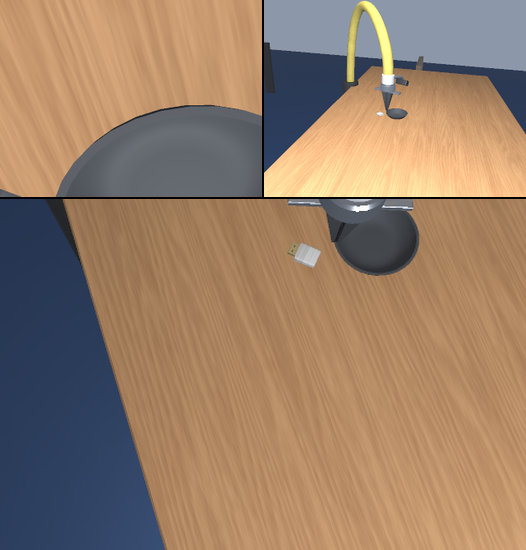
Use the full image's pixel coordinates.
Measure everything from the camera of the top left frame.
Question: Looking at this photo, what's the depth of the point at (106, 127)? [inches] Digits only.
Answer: 5.2

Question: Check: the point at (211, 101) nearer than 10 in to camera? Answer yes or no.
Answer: yes

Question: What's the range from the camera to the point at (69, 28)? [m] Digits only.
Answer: 0.113

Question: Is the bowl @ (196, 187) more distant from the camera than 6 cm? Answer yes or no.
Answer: yes

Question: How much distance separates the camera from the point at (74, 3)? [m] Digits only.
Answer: 0.110

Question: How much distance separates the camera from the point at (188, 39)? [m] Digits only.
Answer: 0.118

